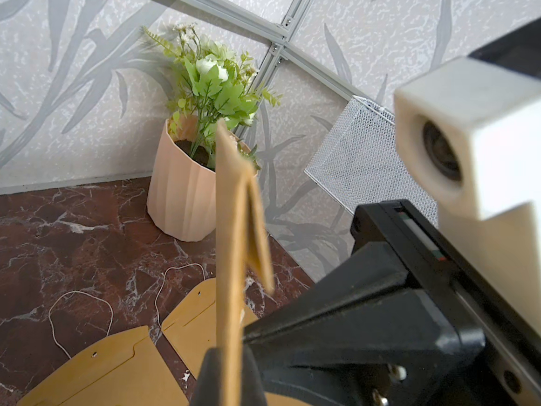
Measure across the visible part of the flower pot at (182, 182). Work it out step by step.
True size ≈ 21.2 cm
Opposite edges: (179, 127), (182, 240)
Apparent size = √((182 − 179)² + (240 − 127)²) = 113 px
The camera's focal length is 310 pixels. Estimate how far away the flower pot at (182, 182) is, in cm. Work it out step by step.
Distance from the camera = focal length × true size / apparent size = 310 × 21.2 / 113 = 58.2 cm
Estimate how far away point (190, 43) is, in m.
0.58
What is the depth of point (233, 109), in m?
0.57
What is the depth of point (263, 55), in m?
0.81
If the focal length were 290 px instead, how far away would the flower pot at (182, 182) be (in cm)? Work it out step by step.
Distance from the camera = focal length × true size / apparent size = 290 × 21.2 / 113 = 54.4 cm
